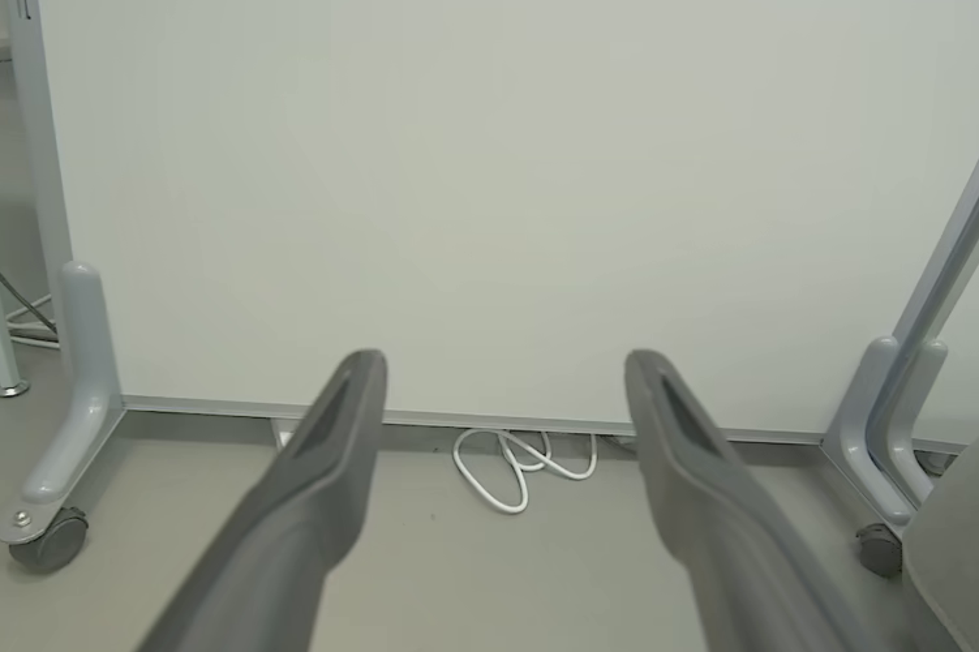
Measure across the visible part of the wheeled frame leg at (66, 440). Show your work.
Actual span ≈ 27.3 cm
Edge pixels: (33, 568), (104, 298)
Apparent span = √((104 − 33)² + (568 − 298)²) = 279 px
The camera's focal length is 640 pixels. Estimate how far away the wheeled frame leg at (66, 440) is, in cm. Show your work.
Distance from the camera = focal length × actual span ÷ apparent span = 640 × 27.3 ÷ 279 = 62.6 cm
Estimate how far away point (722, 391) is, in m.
0.834
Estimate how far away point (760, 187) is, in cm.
69.5
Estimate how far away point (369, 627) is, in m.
0.615
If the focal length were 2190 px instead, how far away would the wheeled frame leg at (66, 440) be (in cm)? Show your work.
Distance from the camera = focal length × actual span ÷ apparent span = 2190 × 27.3 ÷ 279 = 214.3 cm
